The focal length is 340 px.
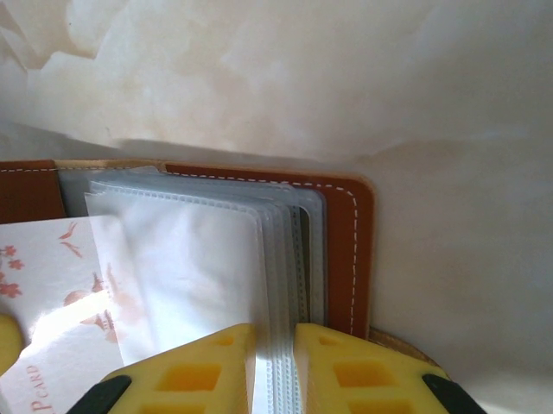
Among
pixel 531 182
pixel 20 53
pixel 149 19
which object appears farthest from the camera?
pixel 20 53

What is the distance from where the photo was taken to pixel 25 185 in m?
0.117

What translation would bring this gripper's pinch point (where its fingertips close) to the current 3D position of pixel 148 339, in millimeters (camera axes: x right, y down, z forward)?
(-42, 7, 16)

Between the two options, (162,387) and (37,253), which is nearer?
(162,387)

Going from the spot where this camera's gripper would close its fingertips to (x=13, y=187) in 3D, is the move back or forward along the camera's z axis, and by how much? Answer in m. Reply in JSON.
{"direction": "forward", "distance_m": 0.025}

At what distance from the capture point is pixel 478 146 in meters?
0.063

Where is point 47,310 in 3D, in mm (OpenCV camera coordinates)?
(-72, 31, 105)

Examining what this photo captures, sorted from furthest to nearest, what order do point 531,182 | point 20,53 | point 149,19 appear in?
point 20,53, point 149,19, point 531,182

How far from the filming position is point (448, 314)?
0.256ft

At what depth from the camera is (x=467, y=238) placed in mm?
70

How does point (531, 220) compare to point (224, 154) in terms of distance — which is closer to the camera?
point (531, 220)

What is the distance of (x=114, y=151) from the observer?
107 millimetres

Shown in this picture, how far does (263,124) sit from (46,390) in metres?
0.118

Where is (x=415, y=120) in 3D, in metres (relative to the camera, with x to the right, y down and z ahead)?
(0.027, -0.018, 0.066)

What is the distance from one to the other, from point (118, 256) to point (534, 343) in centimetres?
10.7

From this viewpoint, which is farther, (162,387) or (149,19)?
(149,19)

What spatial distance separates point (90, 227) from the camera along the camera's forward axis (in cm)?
9.9

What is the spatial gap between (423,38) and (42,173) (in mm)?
119

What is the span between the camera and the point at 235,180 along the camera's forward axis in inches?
3.43

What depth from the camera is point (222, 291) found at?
8.8 centimetres

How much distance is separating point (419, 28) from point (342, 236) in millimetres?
43

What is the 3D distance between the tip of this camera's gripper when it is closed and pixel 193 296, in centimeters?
2.6

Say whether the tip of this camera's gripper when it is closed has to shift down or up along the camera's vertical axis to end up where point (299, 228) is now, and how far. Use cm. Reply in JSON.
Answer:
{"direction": "up", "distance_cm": 3.1}

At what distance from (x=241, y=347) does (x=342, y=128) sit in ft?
0.173

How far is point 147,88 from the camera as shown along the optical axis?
9.2cm

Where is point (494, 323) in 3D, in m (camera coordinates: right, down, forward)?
(0.048, 0.025, 0.074)

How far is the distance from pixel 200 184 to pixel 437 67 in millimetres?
58
